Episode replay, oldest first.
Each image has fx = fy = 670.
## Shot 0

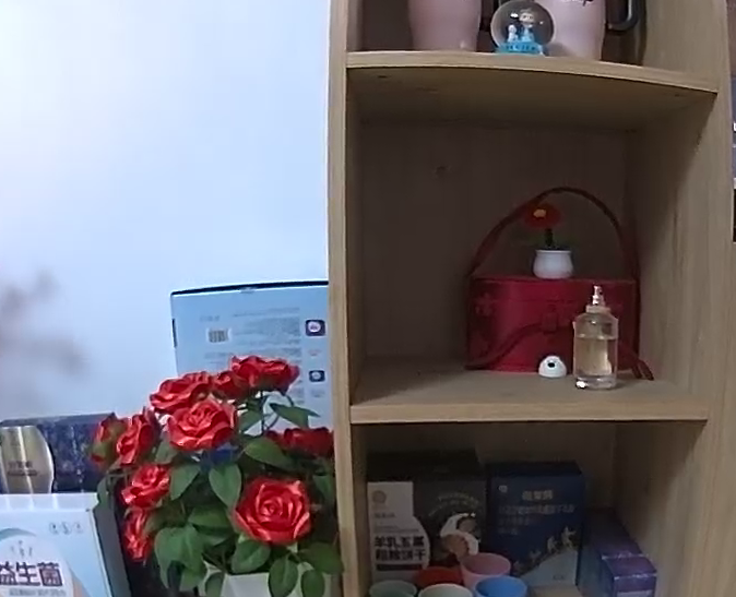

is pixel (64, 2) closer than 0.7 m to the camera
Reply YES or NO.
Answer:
NO
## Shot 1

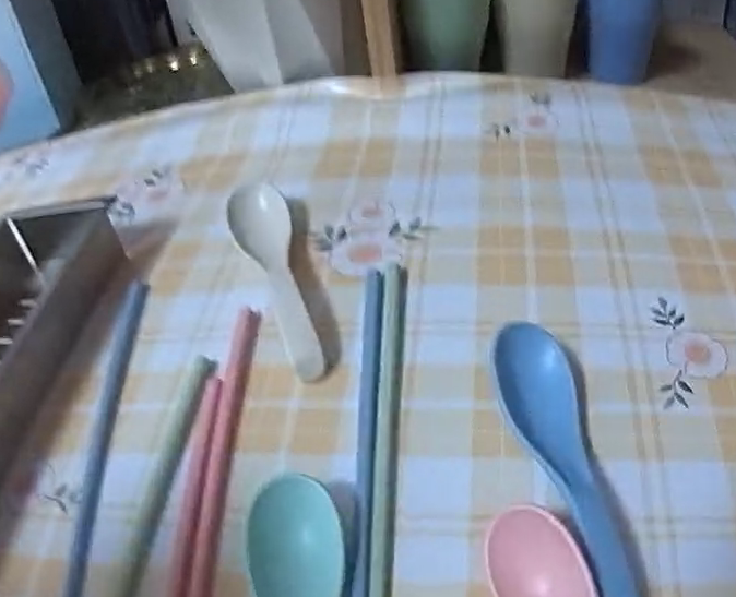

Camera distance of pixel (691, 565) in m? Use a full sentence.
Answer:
Seen from the camera, pixel (691, 565) lies at a depth of 0.211 m.
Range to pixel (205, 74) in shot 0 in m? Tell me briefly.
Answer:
Pixel (205, 74) in shot 0 is at a depth of 1.077 m.
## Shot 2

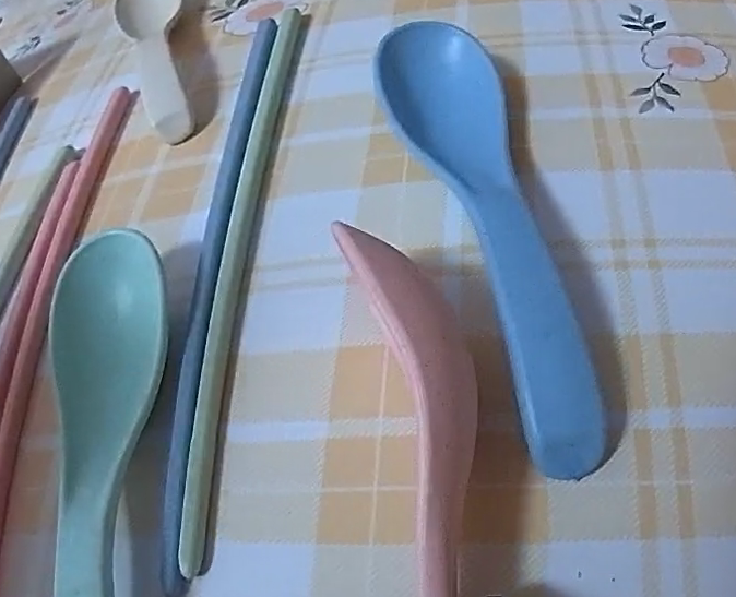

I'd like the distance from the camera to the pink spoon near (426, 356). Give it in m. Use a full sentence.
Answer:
The pink spoon near (426, 356) appears at a camera distance of 0.130 m.
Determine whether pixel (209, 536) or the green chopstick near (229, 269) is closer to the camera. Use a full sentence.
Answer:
Of pixel (209, 536) and the green chopstick near (229, 269), the one in front from the camera's view is pixel (209, 536).
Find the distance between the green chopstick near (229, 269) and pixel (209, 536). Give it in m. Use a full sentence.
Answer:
Between the green chopstick near (229, 269) and pixel (209, 536), the distance is 0.074 m.
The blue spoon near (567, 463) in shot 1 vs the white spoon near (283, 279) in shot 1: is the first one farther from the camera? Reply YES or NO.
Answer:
NO
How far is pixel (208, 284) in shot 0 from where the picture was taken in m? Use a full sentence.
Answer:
From where the picture was taken, pixel (208, 284) in shot 0 is about 1.094 m away.
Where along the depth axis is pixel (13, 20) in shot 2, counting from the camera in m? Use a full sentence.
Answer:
Pixel (13, 20) in shot 2 lies at roughly 0.426 m from the camera.
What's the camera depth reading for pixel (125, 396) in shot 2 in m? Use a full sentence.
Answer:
Along the camera's viewing axis, pixel (125, 396) in shot 2 is 0.159 m out.
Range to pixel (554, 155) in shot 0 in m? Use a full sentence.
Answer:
From the lens, pixel (554, 155) in shot 0 is about 1.026 m away.
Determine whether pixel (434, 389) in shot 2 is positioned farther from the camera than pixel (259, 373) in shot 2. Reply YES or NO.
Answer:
NO
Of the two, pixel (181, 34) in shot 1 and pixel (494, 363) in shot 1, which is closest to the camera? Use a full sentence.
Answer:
Pixel (181, 34) in shot 1 and pixel (494, 363) in shot 1 differ in depth, and the closer of them is pixel (494, 363) in shot 1.
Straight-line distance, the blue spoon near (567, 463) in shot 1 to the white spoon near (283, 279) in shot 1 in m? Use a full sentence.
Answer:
Measured point to point, the blue spoon near (567, 463) in shot 1 and the white spoon near (283, 279) in shot 1 are 0.162 m apart.
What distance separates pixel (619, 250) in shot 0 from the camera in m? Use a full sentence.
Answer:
The camera is separated from pixel (619, 250) in shot 0 by 0.991 m.
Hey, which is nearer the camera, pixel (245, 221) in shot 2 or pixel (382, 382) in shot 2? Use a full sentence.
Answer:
Depth-wise, of pixel (245, 221) in shot 2 and pixel (382, 382) in shot 2, the nearer is pixel (382, 382) in shot 2.
